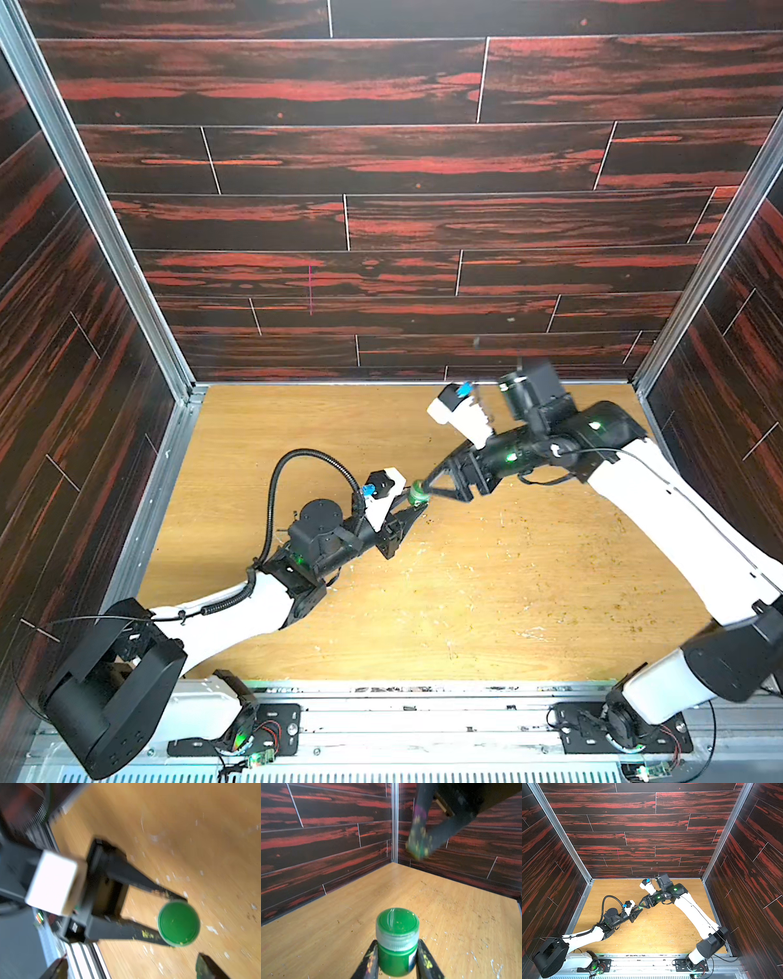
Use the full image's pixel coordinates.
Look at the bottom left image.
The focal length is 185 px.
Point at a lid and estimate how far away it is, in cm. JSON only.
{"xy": [178, 923], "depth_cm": 14.1}
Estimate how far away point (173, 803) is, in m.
0.452
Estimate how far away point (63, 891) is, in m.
0.100
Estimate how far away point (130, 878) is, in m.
0.174
